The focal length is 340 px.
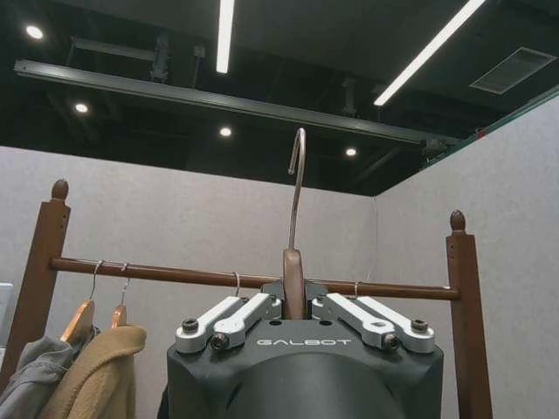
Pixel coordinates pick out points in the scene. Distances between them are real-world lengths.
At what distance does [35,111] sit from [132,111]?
1.30m

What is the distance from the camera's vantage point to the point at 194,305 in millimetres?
2162

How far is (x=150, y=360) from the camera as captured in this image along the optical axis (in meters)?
2.01

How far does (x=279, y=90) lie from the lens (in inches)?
180.95

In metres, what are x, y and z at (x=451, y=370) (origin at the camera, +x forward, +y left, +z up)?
(1.563, -0.810, -0.732)

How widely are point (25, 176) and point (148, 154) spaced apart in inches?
134.66

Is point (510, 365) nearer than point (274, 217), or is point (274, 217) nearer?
point (510, 365)

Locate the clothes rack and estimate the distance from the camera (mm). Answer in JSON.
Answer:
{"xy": [252, 280], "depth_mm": 572}

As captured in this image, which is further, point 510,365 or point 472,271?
point 510,365

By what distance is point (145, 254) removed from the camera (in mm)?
2247

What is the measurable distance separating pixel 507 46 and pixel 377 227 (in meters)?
2.22

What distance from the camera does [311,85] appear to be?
4444 millimetres

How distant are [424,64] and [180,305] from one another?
10.493ft

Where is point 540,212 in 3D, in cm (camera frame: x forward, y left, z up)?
(129.6, -101.2, -0.2)

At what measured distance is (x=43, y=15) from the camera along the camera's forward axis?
136.61 inches

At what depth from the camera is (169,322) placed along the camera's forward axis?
2.12 m

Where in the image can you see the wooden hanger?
(293, 280)

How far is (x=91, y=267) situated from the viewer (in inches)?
24.00

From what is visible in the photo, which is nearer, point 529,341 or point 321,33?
point 529,341
